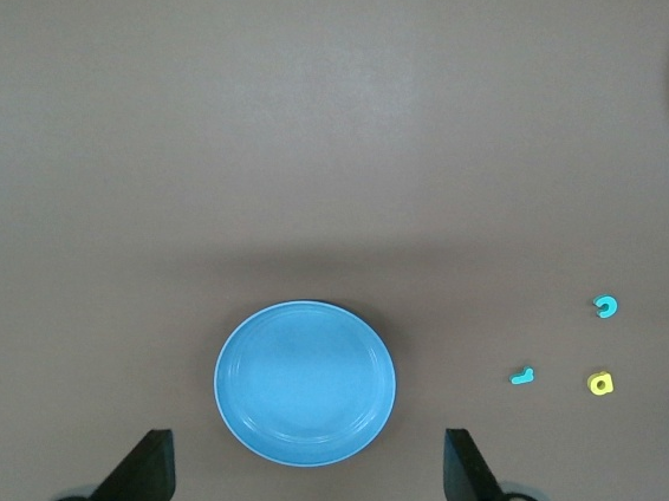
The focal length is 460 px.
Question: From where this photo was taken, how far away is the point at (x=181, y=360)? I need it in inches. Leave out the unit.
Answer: 20.3

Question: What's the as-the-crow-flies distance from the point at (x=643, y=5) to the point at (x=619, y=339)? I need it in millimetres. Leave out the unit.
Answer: 345

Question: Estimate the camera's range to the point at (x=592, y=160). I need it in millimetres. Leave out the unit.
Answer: 473

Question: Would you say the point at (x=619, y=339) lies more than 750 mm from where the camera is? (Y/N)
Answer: N

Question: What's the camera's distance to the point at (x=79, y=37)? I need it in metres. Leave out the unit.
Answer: 0.453

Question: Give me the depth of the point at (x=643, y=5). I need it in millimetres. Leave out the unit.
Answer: 445

